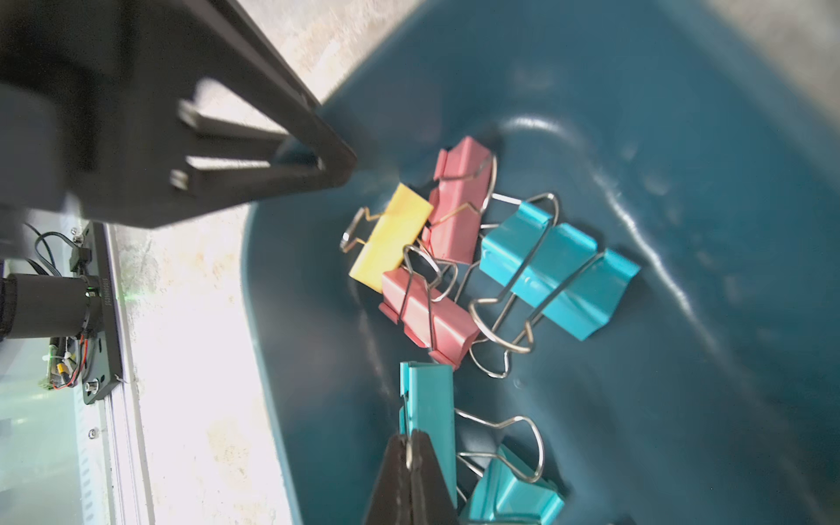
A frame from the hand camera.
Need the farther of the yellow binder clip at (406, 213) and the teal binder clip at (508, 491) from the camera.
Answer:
Seen from the camera, of the yellow binder clip at (406, 213) and the teal binder clip at (508, 491) the further one is the yellow binder clip.
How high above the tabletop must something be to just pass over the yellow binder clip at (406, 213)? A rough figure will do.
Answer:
The top of the yellow binder clip at (406, 213) is 3cm above the tabletop.
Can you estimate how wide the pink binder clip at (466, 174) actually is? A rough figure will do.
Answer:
The pink binder clip at (466, 174) measures 3cm across.
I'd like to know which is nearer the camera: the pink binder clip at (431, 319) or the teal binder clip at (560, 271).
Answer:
Of the pink binder clip at (431, 319) and the teal binder clip at (560, 271), nearest the camera position is the teal binder clip.
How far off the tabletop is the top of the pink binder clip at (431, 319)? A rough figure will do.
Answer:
Measured up from the tabletop, the highest point of the pink binder clip at (431, 319) is at 2cm.
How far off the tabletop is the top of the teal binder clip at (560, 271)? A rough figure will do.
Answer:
Measured up from the tabletop, the highest point of the teal binder clip at (560, 271) is at 3cm.
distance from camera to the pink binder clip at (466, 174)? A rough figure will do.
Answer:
In this image, the depth of the pink binder clip at (466, 174) is roughly 13cm.
